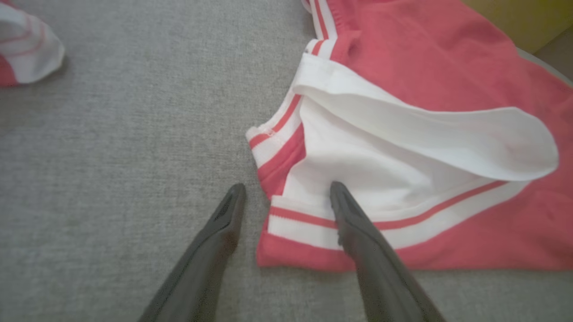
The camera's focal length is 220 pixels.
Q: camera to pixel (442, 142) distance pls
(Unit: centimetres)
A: 10.4 centimetres
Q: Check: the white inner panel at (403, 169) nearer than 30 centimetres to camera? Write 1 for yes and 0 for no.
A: 1
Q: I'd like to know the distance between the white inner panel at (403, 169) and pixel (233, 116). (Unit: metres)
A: 0.088 metres
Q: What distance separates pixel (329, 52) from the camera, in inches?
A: 4.7 inches
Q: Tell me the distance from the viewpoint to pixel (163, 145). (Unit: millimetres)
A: 95 millimetres
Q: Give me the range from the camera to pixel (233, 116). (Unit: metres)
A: 0.111 metres
